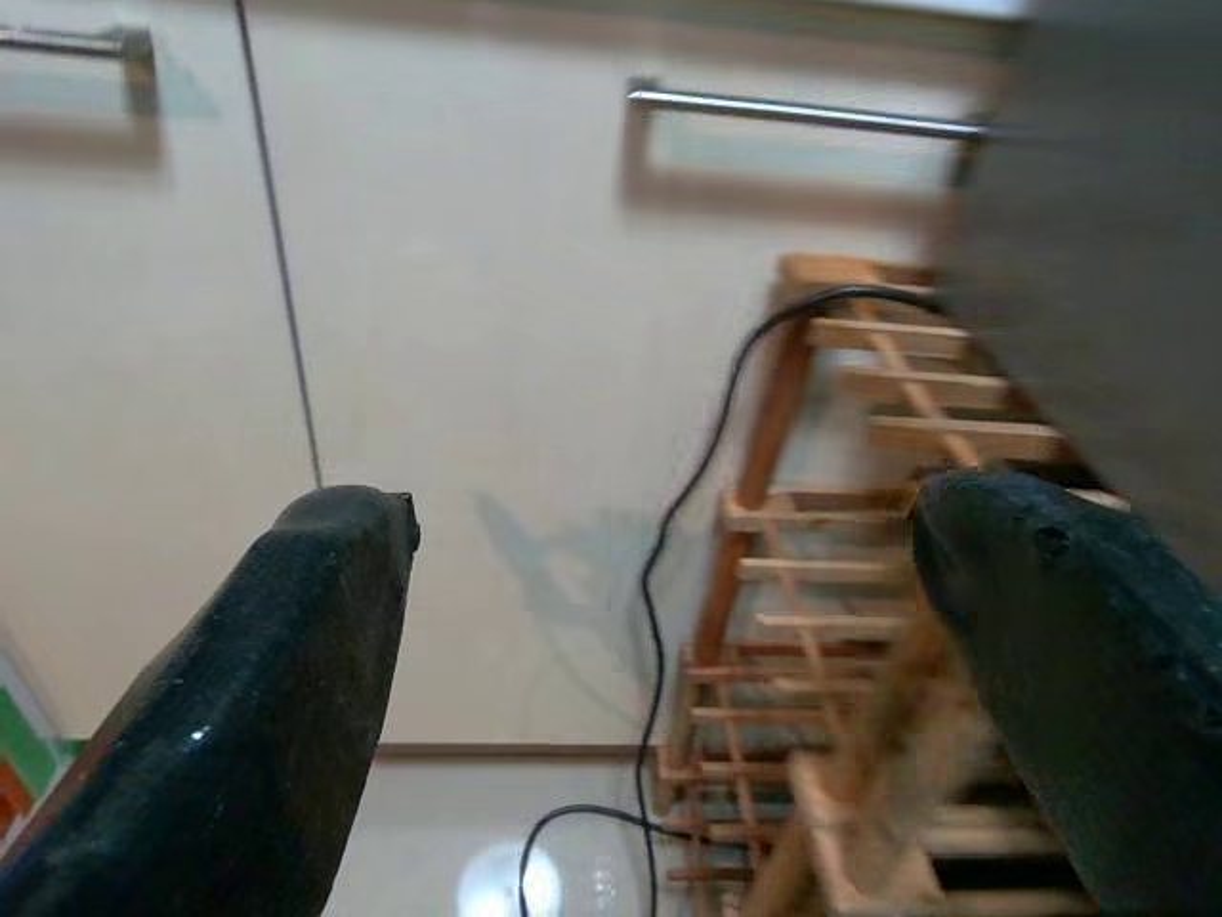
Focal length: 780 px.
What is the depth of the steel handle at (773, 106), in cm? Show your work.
Physical span: about 17.5 cm
Edges: (629, 91), (986, 129)
Span in pixels = sqrt((986 - 629)^2 + (129 - 91)^2) = 359 px
Depth = focal length * physical span / span in pixels = 780 * 17.5 / 359 = 38.0 cm
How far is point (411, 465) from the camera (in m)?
0.547
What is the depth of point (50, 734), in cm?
73.8
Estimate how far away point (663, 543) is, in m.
0.603
